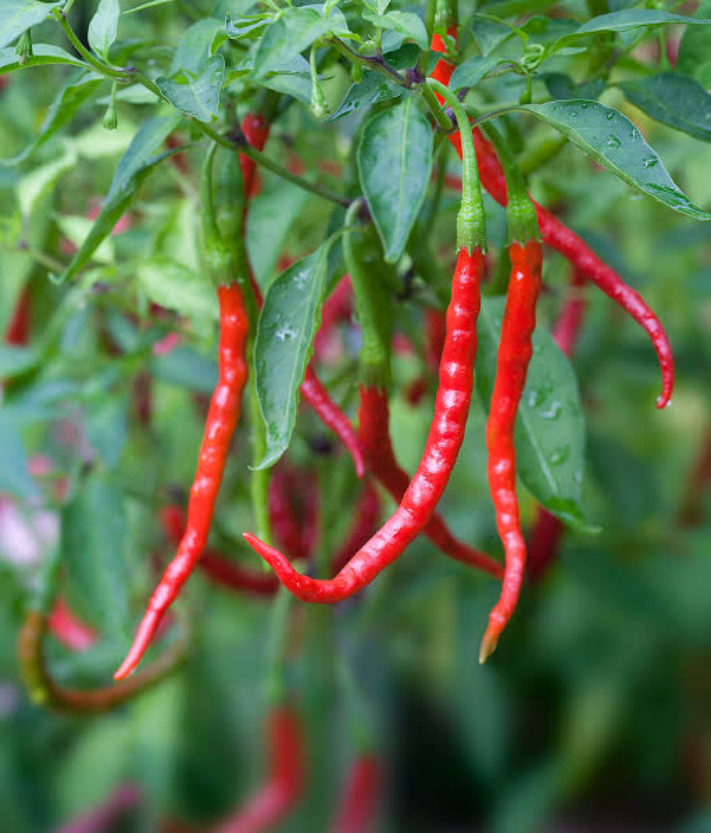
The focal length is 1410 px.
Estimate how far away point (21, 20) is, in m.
0.330
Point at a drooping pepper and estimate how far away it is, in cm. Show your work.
Position in the image: (513, 386)
Edge pixels: (483, 661), (492, 128)
Size in pixels = √((492 - 483)² + (661 - 128)²) = 533 px
True size ≈ 13.0 cm
Depth = focal length · true size / size in pixels = 1410 · 13.0 / 533 = 34.4 cm
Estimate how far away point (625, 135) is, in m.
0.324
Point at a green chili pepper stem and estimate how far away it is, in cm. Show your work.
Position in the image: (370, 303)
Edge pixels: (354, 203), (381, 386)
Size in pixels = √((381 - 354)² + (386 - 203)²) = 185 px
True size ≈ 4.8 cm
Depth = focal length · true size / size in pixels = 1410 · 4.8 / 185 = 36.6 cm
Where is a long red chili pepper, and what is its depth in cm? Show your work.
Position in the image: (440, 424)
Edge pixels: (340, 599), (465, 115)
Size in pixels = √((465 - 340)² + (599 - 115)²) = 500 px
True size ≈ 11.8 cm
Depth = focal length · true size / size in pixels = 1410 · 11.8 / 500 = 33.3 cm
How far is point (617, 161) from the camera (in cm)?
32.2
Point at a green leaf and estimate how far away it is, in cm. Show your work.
Position in the image: (540, 417)
Edge pixels: (499, 297), (579, 528)
Size in pixels = √((579 - 499)² + (528 - 297)²) = 244 px
True size ≈ 6.4 cm
Depth = focal length · true size / size in pixels = 1410 · 6.4 / 244 = 37.0 cm
